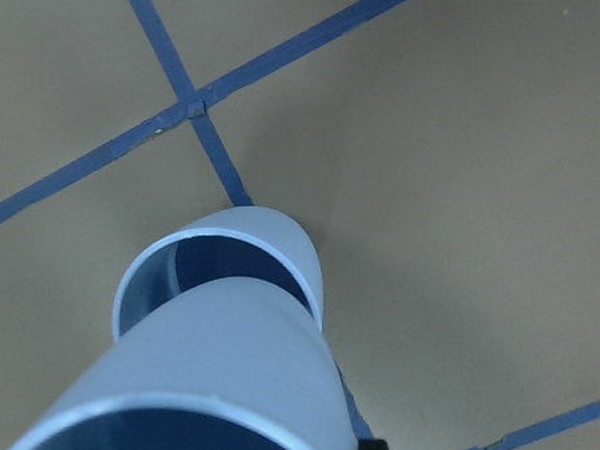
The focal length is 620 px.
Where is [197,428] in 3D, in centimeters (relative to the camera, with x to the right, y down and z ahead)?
(-3.3, 6.5, 19.7)

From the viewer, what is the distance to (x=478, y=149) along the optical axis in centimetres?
30.1

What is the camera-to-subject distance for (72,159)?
327mm

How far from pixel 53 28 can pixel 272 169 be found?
12.8 cm

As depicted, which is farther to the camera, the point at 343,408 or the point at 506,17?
the point at 506,17

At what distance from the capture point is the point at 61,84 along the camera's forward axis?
0.318 m

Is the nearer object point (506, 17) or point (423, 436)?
point (506, 17)

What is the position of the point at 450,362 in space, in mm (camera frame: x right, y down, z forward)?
(80, 74, 327)

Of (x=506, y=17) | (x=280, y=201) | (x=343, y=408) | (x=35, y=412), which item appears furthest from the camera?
(x=35, y=412)

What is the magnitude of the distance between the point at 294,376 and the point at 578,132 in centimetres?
21.5

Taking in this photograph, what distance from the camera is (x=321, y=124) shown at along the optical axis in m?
0.308

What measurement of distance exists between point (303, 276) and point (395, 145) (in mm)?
103

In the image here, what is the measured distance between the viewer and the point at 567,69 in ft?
0.948

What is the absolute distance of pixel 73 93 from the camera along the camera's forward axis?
319mm

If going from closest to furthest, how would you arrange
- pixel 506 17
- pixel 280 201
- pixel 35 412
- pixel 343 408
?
pixel 343 408
pixel 506 17
pixel 280 201
pixel 35 412

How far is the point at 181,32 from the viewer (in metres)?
0.306

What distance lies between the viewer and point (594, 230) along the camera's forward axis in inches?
11.94

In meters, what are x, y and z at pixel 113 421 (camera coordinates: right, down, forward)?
(-0.054, 0.057, 0.178)

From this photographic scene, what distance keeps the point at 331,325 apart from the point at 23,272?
0.174 metres

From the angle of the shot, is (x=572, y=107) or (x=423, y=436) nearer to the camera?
(x=572, y=107)

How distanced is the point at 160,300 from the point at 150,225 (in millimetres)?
70

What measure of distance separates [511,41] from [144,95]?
0.586 ft

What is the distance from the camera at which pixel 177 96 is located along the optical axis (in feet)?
1.026
